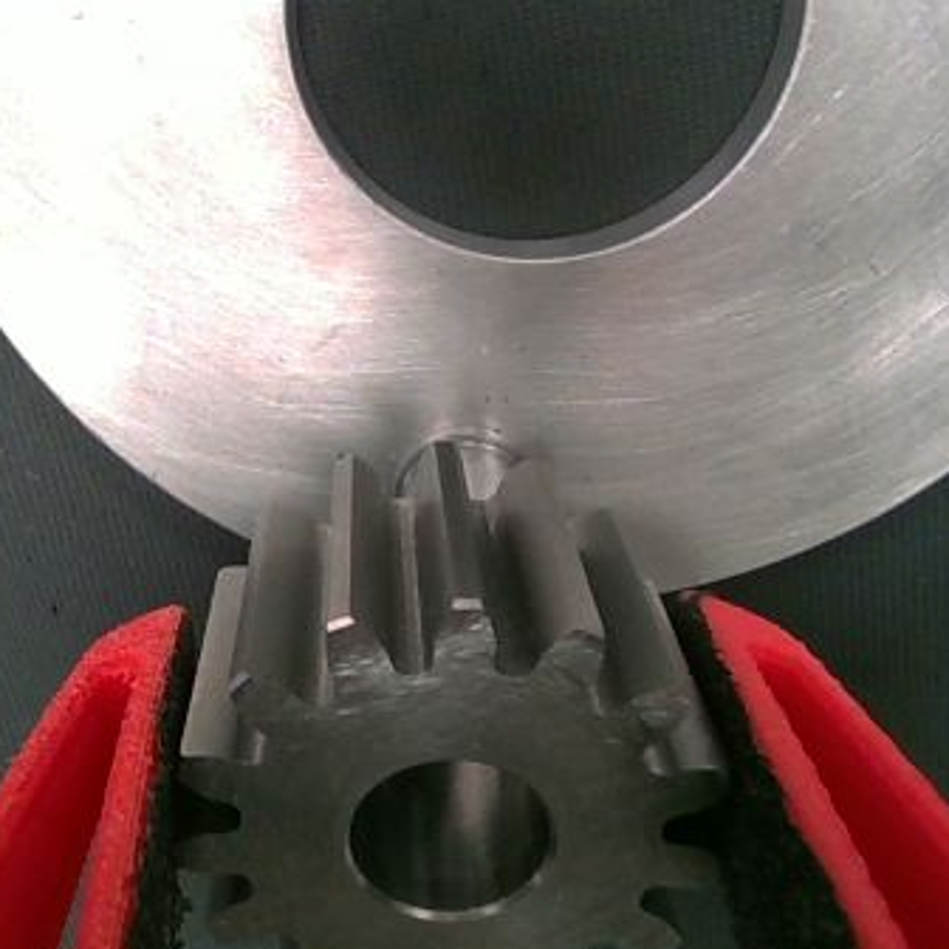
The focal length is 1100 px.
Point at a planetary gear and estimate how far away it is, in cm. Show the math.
Location: (450, 741)
Edges: (189, 712), (718, 754)
Span in pixels = √((718 - 189)² + (754 - 712)²) = 531 px
Physical span ≈ 3.9 cm
Depth = focal length · physical span / span in pixels = 1100 · 3.9 / 531 = 8.1 cm
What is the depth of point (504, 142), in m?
0.117
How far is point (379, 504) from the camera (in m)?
0.094
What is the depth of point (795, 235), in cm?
11.2
